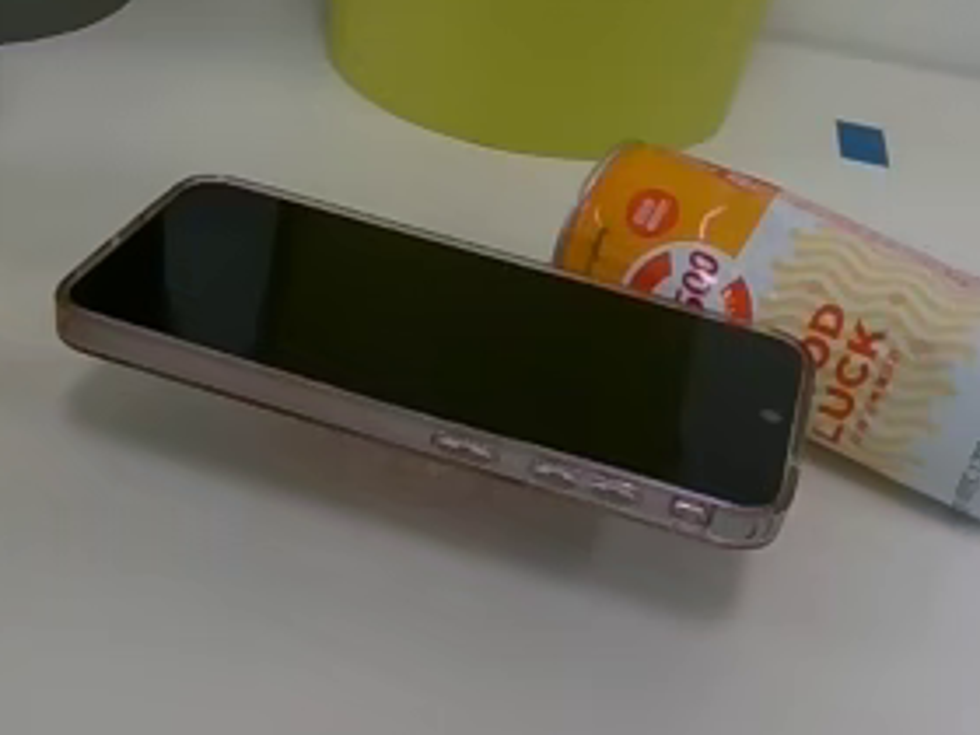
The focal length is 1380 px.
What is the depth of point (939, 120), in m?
0.561
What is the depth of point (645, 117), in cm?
48.0
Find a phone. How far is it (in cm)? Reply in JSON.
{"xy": [701, 425], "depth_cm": 29.1}
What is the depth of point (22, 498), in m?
0.302
